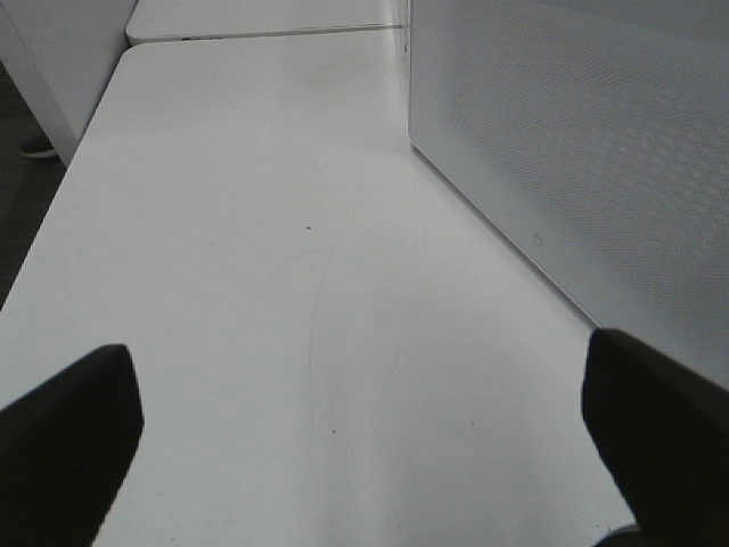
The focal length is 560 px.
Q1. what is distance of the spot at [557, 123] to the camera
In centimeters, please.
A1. Looks like 35 cm.

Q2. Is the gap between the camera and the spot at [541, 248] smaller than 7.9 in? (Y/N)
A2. N

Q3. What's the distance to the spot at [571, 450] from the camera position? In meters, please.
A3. I'd say 0.36 m.

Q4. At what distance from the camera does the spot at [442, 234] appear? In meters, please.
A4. Around 0.48 m.

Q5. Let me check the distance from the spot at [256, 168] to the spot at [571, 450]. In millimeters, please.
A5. Approximately 369 mm.

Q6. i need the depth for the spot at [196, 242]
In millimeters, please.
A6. Its depth is about 492 mm.

